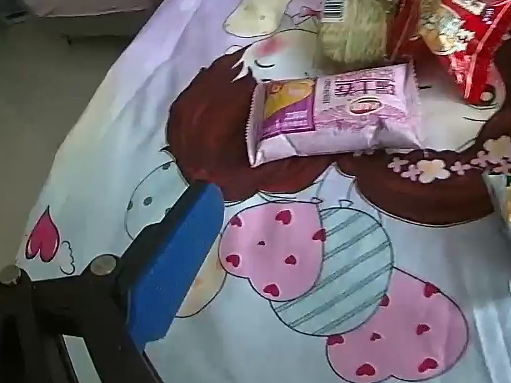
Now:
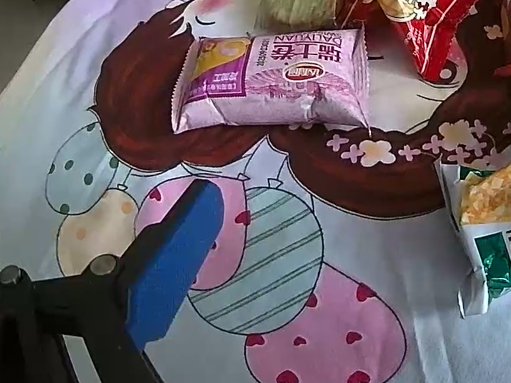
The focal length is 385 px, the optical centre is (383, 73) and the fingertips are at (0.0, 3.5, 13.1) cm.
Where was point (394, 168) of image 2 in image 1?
[448, 182]
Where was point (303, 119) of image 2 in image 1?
[367, 146]
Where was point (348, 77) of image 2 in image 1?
[403, 107]
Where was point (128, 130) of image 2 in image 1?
[206, 167]
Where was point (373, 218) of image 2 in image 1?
[434, 226]
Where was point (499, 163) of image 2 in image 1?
out of view
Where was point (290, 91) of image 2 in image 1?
[355, 123]
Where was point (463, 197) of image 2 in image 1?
[509, 201]
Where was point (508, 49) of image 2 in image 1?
out of view
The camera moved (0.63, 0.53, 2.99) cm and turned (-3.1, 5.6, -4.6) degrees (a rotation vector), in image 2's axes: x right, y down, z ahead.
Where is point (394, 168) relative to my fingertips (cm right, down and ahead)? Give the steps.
Same point in image 1: (448, 182)
Lens distortion: small
Corrected for the turn = (448, 182) rotated by (3.1, -5.6, 4.6) degrees = (401, 162)
Disparity in x = 401 − 394 = 7 px, too small to triangulate
Estimated depth ≈ 17.9 cm
Right of the camera = (x − centre x) × depth / focal length = (394 − 383) × 17.9 / 385 = 0.5 cm
Down from the camera = (y − centre y) × depth / focal length = (168 − 73) × 17.9 / 385 = 4.4 cm
From the fingertips = (right, down, depth) − fingertips = (0.5, 4.4, 17.9) − (0.0, 3.5, 13.1) = (0.5, 0.9, 4.8) cm
If I closed now, would that point be between the fingertips? no
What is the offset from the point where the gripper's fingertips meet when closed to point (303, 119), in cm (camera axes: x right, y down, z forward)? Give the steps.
Same point in image 1: (367, 146)
Lens distortion: too large to triangulate
Estimated depth ≈ 18.5 cm
Right of the camera = (x − centre x) × depth / focal length = (303 − 383) × 18.5 / 385 = -3.8 cm
Down from the camera = (y − centre y) × depth / focal length = (119 − 73) × 18.5 / 385 = 2.2 cm
From the fingertips = (right, down, depth) − fingertips = (-3.8, 2.2, 18.5) − (0.0, 3.5, 13.1) = (-3.8, -1.3, 5.4) cm
If I closed now, would that point be between the fingertips? no
